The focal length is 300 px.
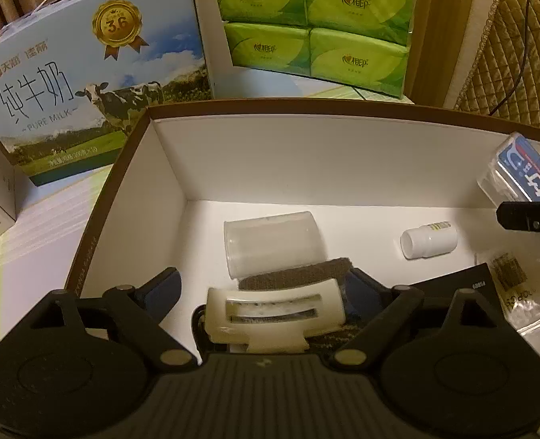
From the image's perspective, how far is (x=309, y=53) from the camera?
1.159 ft

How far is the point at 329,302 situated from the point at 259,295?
43mm

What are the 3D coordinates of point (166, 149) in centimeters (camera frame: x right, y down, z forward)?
(-8.2, -5.5, 22.2)

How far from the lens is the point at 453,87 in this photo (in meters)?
0.677

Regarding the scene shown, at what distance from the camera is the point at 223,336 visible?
0.564 feet

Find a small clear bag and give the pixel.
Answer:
(523, 297)

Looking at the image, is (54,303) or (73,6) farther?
(73,6)

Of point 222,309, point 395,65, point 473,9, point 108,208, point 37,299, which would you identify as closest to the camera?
point 108,208

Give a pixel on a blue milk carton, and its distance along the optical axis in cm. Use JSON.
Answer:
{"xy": [84, 77], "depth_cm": 22.2}

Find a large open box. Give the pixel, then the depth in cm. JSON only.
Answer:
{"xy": [311, 145], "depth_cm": 21.1}

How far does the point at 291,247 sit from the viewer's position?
0.764ft

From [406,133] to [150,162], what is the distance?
186 millimetres

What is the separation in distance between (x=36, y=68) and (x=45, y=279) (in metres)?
0.214

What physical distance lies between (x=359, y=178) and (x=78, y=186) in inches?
12.35

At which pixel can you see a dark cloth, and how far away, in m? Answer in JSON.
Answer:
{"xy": [295, 277], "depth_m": 0.209}

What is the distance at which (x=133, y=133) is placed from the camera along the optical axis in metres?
0.179

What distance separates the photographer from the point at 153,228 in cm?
21.2

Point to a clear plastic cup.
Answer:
(271, 245)

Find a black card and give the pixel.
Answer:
[451,289]

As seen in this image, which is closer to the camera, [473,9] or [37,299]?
[37,299]

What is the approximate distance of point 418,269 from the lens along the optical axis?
0.767 feet

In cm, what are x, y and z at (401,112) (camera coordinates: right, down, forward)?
(8.9, -7.1, 17.9)

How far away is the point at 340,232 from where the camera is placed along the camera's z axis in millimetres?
258
